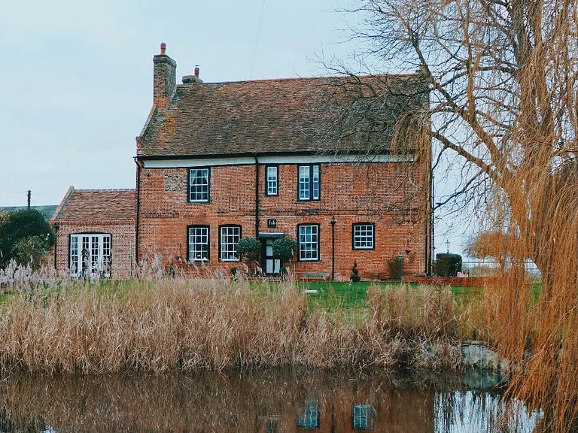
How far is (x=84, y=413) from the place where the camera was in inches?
344

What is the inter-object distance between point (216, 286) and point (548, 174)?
21.8 feet

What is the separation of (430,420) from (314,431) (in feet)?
4.82

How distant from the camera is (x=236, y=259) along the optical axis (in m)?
24.6

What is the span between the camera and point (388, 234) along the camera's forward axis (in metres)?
23.3

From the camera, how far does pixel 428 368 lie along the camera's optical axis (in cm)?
1072

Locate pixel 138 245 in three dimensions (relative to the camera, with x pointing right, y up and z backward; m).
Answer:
(-5.44, -1.05, -25.39)

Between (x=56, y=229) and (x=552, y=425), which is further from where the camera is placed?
(x=56, y=229)

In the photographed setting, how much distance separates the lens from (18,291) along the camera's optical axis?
11457mm

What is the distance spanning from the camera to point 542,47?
6.54 meters

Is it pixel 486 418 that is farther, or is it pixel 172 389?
pixel 172 389

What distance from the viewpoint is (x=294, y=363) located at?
10799 mm

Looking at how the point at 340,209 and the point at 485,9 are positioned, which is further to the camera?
the point at 340,209

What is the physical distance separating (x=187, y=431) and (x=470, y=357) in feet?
15.7

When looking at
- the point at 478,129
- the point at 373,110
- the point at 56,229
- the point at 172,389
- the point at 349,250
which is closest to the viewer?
the point at 478,129

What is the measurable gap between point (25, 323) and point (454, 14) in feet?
25.2

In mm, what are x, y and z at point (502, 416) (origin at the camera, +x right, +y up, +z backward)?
(2468, -2320, -7965)

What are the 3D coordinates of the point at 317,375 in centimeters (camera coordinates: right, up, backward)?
(42, -239, -1043)

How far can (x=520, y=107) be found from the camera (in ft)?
22.4

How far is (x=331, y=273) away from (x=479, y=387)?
1391cm

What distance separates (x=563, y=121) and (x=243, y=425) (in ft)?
16.3

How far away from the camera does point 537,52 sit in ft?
21.4

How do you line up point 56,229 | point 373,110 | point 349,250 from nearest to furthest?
point 373,110 → point 349,250 → point 56,229
